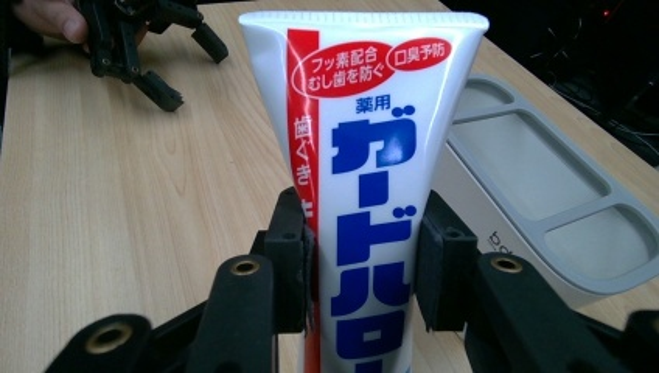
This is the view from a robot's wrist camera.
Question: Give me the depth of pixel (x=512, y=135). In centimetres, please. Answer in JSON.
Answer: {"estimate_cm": 22.7}

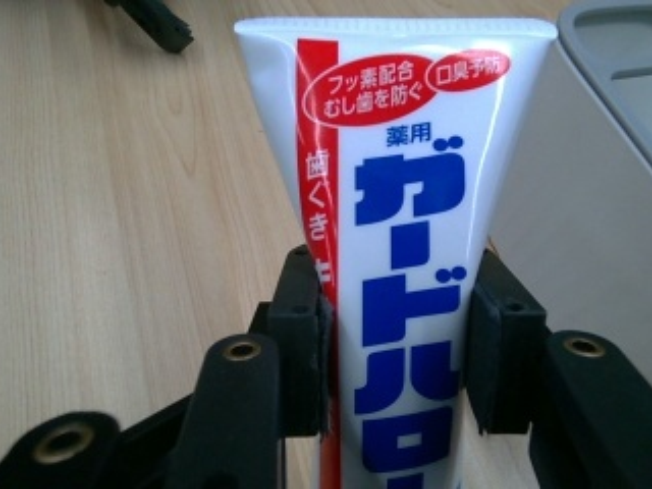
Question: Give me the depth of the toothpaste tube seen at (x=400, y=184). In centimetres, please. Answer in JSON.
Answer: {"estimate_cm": 7.3}

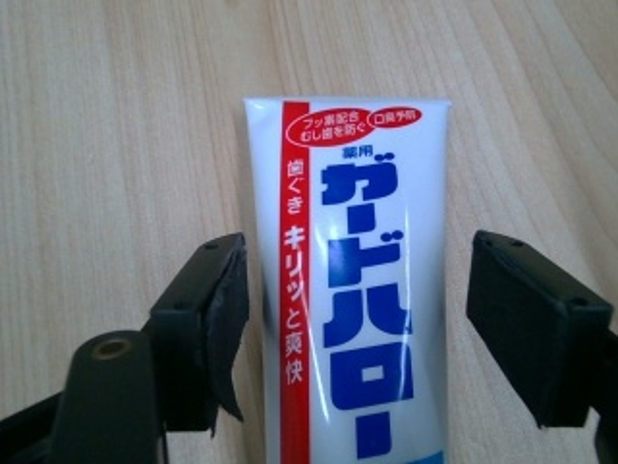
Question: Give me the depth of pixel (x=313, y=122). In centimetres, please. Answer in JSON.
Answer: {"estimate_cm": 11.5}

